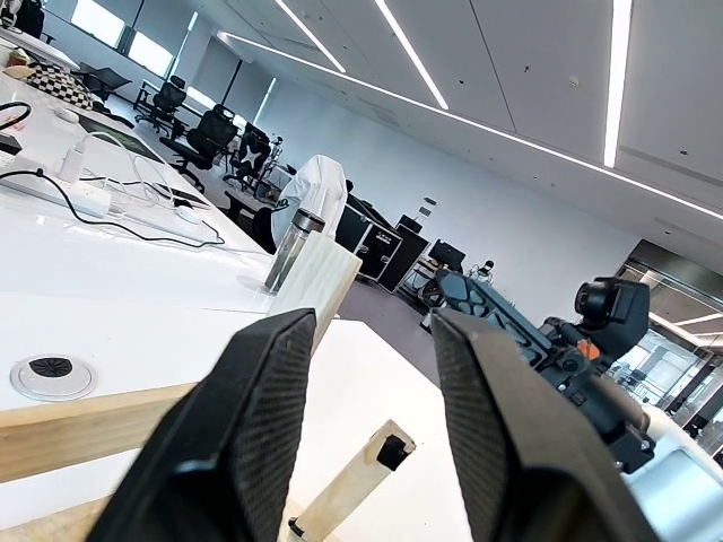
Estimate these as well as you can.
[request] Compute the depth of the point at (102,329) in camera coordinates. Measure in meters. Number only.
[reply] 0.375
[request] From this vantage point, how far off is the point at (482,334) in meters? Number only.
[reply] 0.073
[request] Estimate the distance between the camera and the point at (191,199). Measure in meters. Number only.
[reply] 1.003
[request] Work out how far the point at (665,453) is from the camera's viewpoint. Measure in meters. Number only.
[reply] 0.180
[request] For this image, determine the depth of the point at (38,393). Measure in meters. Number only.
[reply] 0.269
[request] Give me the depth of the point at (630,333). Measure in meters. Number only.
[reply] 0.190
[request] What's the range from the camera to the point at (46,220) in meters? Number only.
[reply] 0.507
